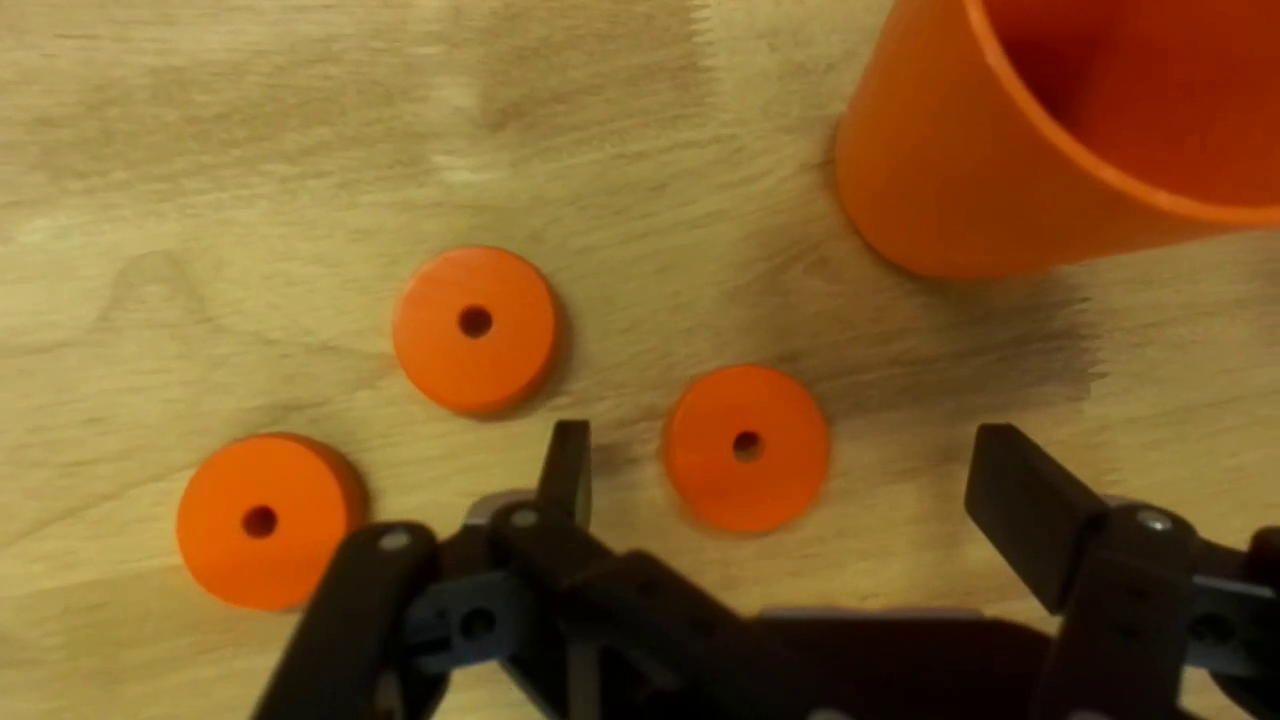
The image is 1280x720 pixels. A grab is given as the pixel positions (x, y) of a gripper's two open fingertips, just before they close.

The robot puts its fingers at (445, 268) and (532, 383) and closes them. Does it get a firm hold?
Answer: No

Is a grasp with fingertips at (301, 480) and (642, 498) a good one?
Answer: No

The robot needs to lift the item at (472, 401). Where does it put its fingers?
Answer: [[384, 424], [573, 244]]

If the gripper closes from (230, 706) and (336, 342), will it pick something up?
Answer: Yes

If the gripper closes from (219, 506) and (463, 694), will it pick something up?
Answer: No

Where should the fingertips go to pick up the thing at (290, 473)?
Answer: [[252, 389], [296, 655]]

